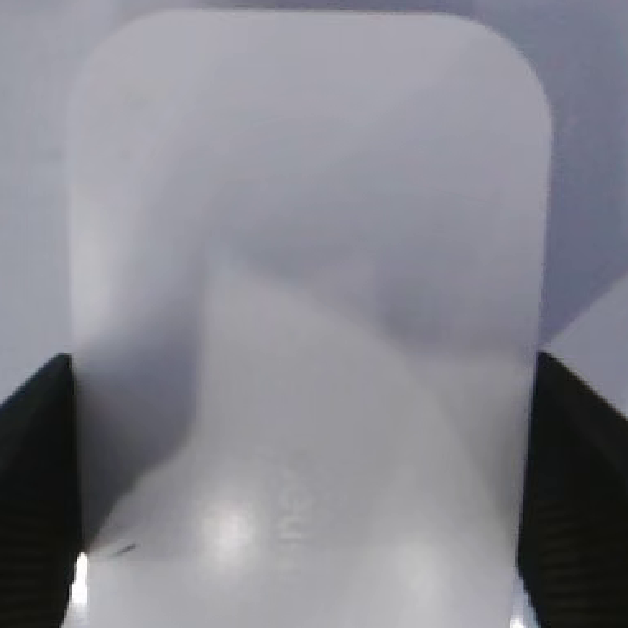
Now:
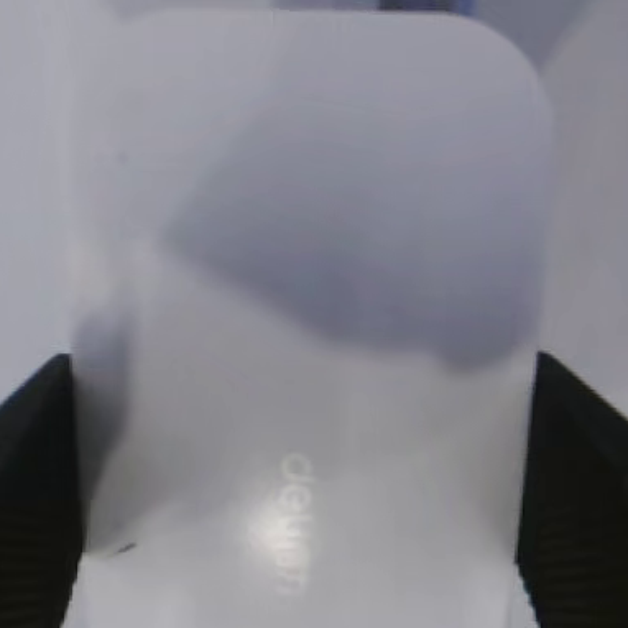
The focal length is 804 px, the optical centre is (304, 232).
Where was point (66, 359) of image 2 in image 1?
on the gripper
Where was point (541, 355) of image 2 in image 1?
on the gripper
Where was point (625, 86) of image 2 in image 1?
out of view
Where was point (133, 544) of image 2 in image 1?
moved
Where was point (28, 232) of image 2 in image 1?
out of view
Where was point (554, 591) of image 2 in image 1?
on the gripper
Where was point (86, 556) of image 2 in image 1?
moved
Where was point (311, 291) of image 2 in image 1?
out of view
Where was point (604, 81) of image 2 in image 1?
out of view
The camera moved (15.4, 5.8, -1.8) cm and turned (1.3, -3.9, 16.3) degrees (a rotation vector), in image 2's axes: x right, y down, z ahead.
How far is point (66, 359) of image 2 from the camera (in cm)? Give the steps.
Same point in image 1: it moves with the camera, so can't triangulate
Estimated depth: about 11.3 cm
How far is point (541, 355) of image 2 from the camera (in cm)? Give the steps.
Same point in image 1: it moves with the camera, so can't triangulate
Estimated depth: about 11.5 cm
